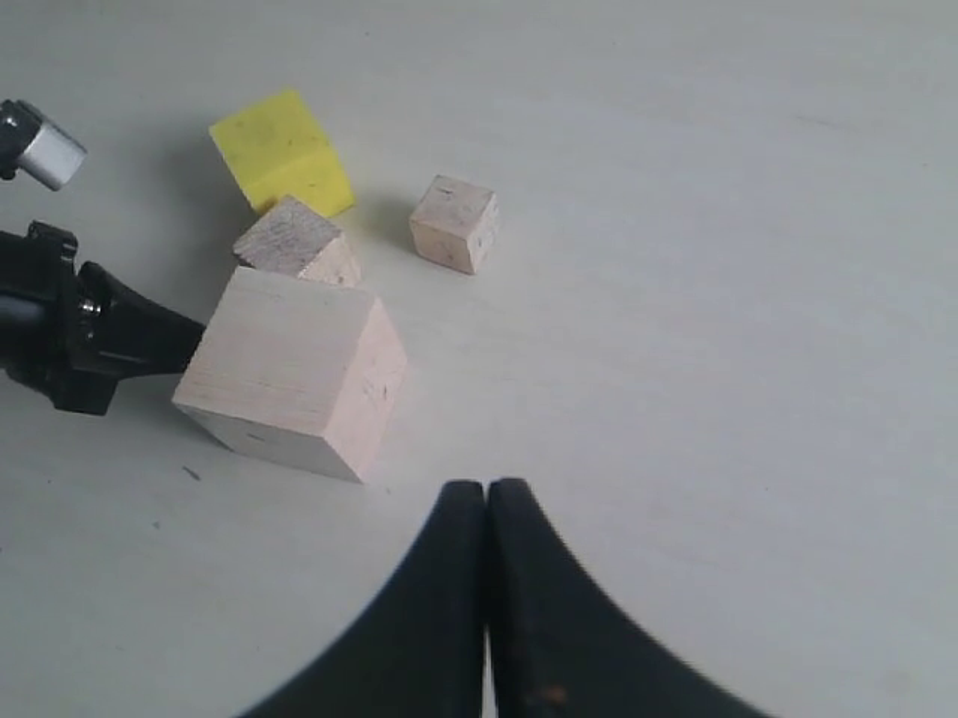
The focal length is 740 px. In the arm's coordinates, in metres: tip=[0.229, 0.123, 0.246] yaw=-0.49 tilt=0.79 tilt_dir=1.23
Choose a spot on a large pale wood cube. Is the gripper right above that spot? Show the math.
Large pale wood cube: pixel (295, 370)
Spot straight below the gripper: (546, 623)
Offset right in the image: about -0.115 m
Offset up in the image: about 0.109 m
Image right, in the arm's axes = (cos(yaw), sin(yaw)) = (cos(-0.49), sin(-0.49)) = (0.882, -0.471)
Image up, in the arm's axes = (-sin(yaw), cos(yaw)) = (0.471, 0.882)
Move = offset right * image right + offset up * image up = -0.115 * (0.882, -0.471) + 0.109 * (0.471, 0.882) = (-0.050, 0.150) m
Target = tip + move = (0.229, 0.123) + (-0.050, 0.150) = (0.179, 0.273) m
Distance to move = sqrt((-0.050)^2 + 0.150^2) = 0.158 m
Lined up (within 0.02 m)? 0.158 >= 0.02, so no
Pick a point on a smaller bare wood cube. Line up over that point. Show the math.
Smaller bare wood cube: pixel (298, 247)
Spot straight below the gripper: (546, 623)
Offset right in the image: about -0.133 m
Offset up in the image: about 0.196 m
Image right, in the arm's axes = (cos(yaw), sin(yaw)) = (cos(-0.49), sin(-0.49)) = (0.882, -0.471)
Image up, in the arm's axes = (-sin(yaw), cos(yaw)) = (0.471, 0.882)
Move = offset right * image right + offset up * image up = -0.133 * (0.882, -0.471) + 0.196 * (0.471, 0.882) = (-0.025, 0.236) m
Target = tip + move = (0.229, 0.123) + (-0.025, 0.236) = (0.204, 0.359) m
Distance to move = sqrt((-0.025)^2 + 0.236^2) = 0.237 m
Lined up before the move (within 0.02 m)? 0.237 >= 0.02, so no
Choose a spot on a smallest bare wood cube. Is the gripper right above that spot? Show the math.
Smallest bare wood cube: pixel (454, 223)
Spot straight below the gripper: (546, 623)
Offset right in the image: about -0.047 m
Offset up in the image: about 0.218 m
Image right, in the arm's axes = (cos(yaw), sin(yaw)) = (cos(-0.49), sin(-0.49)) = (0.882, -0.471)
Image up, in the arm's axes = (-sin(yaw), cos(yaw)) = (0.471, 0.882)
Move = offset right * image right + offset up * image up = -0.047 * (0.882, -0.471) + 0.218 * (0.471, 0.882) = (0.061, 0.214) m
Target = tip + move = (0.229, 0.123) + (0.061, 0.214) = (0.290, 0.337) m
Distance to move = sqrt(0.061^2 + 0.214^2) = 0.223 m
Lined up (within 0.02 m)? 0.223 >= 0.02, so no
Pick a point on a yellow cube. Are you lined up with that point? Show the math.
Yellow cube: pixel (283, 150)
Spot straight below the gripper: (546, 623)
Offset right in the image: about -0.151 m
Offset up in the image: about 0.268 m
Image right, in the arm's axes = (cos(yaw), sin(yaw)) = (cos(-0.49), sin(-0.49)) = (0.882, -0.471)
Image up, in the arm's axes = (-sin(yaw), cos(yaw)) = (0.471, 0.882)
Move = offset right * image right + offset up * image up = -0.151 * (0.882, -0.471) + 0.268 * (0.471, 0.882) = (-0.007, 0.307) m
Target = tip + move = (0.229, 0.123) + (-0.007, 0.307) = (0.222, 0.430) m
Distance to move = sqrt((-0.007)^2 + 0.307^2) = 0.307 m
Lined up (within 0.02 m)? 0.307 >= 0.02, so no
